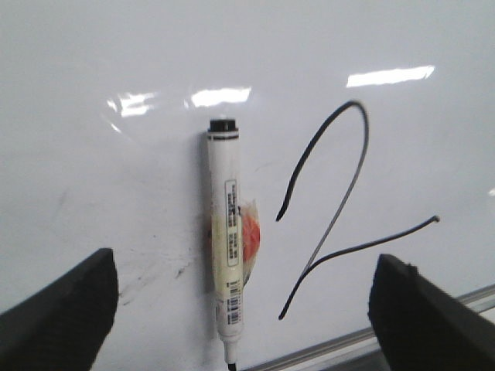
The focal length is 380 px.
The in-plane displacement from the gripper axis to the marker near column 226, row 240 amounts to 0.9 cm left and 2.7 cm down.
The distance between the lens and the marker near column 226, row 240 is 18.8 cm.
